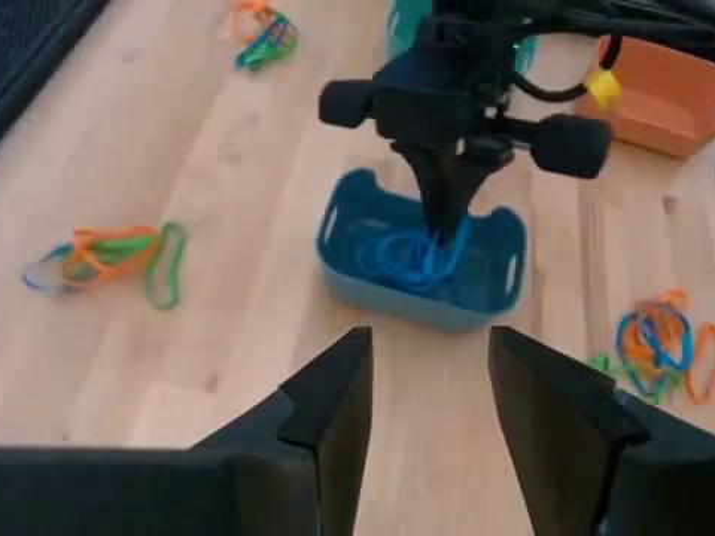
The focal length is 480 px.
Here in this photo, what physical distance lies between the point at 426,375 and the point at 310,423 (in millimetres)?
320

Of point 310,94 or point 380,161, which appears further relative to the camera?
point 310,94

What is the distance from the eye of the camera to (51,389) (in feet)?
1.141

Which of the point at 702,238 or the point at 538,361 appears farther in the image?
the point at 702,238

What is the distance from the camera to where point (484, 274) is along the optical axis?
0.413 m

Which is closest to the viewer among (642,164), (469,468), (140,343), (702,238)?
(469,468)

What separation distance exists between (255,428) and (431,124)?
0.731 ft

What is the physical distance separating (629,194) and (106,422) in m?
0.508

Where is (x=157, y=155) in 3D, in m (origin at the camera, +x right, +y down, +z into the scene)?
(-0.183, -0.103, 0.455)

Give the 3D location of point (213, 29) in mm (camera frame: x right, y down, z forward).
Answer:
(-158, -265, 546)

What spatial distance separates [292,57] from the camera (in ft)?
1.756

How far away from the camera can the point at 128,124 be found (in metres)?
0.470

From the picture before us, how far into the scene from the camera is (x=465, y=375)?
0.374 meters

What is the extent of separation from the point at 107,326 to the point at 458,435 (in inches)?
10.79

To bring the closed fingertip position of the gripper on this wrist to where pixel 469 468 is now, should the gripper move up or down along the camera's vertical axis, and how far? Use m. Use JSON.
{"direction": "down", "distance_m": 0.124}

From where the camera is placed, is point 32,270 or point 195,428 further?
point 32,270

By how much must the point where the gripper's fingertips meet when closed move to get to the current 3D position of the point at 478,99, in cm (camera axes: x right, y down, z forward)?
(4.9, -11.2, 15.2)

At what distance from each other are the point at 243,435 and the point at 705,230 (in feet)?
1.802

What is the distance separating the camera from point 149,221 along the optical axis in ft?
1.378

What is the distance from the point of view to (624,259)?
0.440 meters

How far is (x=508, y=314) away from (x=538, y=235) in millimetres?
93

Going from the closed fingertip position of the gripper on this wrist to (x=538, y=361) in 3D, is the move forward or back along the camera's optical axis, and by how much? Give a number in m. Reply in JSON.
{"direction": "back", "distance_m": 0.024}

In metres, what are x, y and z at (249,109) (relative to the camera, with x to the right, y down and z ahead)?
(-0.107, -0.159, 0.493)

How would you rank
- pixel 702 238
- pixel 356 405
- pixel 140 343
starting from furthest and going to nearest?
pixel 702 238 > pixel 140 343 > pixel 356 405

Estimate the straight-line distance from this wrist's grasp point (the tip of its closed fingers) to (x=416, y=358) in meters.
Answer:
0.276

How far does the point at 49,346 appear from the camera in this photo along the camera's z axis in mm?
363

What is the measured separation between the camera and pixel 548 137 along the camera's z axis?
0.882 feet
